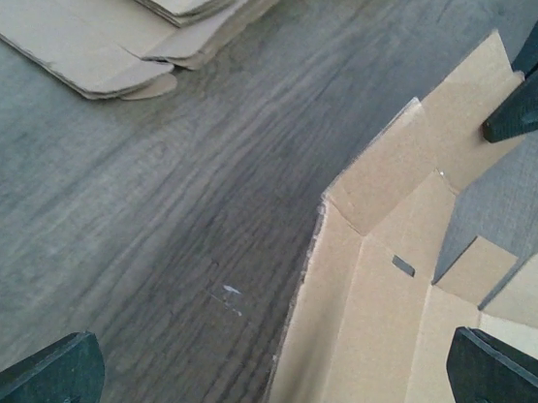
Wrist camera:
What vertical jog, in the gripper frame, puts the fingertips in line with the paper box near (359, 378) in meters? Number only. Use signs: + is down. 0.050
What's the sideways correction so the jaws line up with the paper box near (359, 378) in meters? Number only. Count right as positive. 0.033
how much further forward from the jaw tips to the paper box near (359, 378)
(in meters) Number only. 0.038
